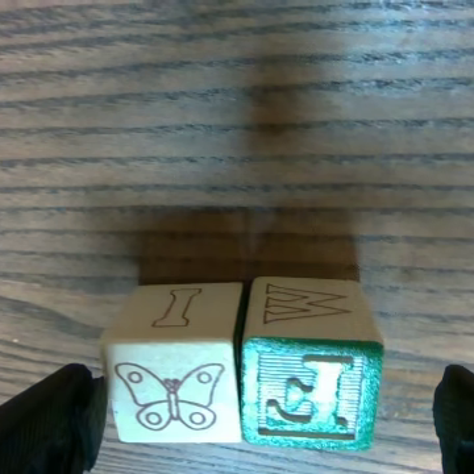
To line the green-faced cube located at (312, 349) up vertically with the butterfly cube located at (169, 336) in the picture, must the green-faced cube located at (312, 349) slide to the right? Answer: No
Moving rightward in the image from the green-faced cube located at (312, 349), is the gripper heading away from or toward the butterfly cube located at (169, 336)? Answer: Away from
